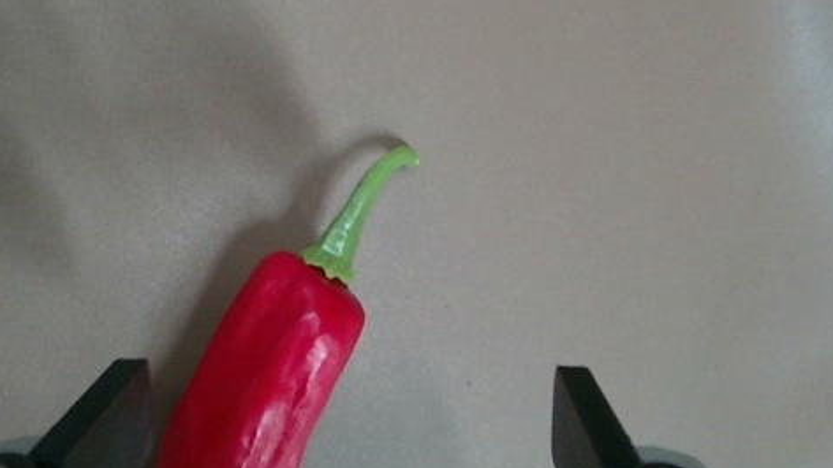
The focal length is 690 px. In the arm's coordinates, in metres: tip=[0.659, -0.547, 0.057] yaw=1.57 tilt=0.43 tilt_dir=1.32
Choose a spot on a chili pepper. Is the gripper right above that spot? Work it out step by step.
Chili pepper: at (259, 403)
Spot straight below the gripper: (323, 361)
Gap right in the image ≈ -0.018 m
Gap up in the image ≈ -0.008 m
Image right, in the arm's axes = (cos(yaw), sin(yaw)) = (cos(1.57), sin(1.57)) = (0.001, 1.000)
Image up, in the arm's axes = (-sin(yaw), cos(yaw)) = (-1.000, 0.001)
Move = gap right × image right + gap up × image up = -0.018 × (0.001, 1.000) + (-0.008) × (-1.000, 0.001) = (0.008, -0.018) m
Target = tip + move = (0.659, -0.547) + (0.008, -0.018) = (0.667, -0.565) m
Distance to move = √(0.008² + (-0.018)²) = 0.01970 m
Lined up (within 0.02 m)? 0.01970 < 0.02, so yes
